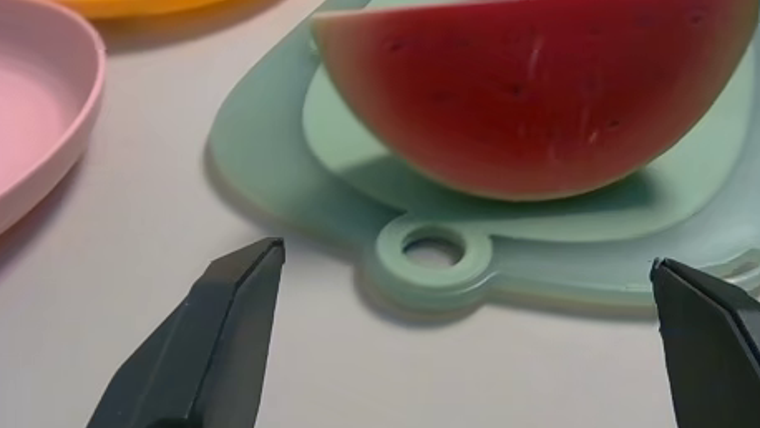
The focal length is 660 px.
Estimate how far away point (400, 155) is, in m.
0.195
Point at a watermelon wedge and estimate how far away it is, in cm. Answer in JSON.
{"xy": [543, 95], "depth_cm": 18.9}
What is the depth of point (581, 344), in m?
0.178
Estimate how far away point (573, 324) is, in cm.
18.3
